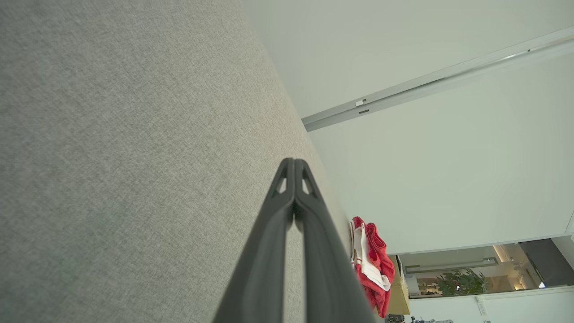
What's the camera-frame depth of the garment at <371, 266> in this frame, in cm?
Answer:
46.2 cm
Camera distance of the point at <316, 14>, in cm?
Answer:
55.3 cm
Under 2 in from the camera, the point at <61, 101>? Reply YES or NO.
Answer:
NO
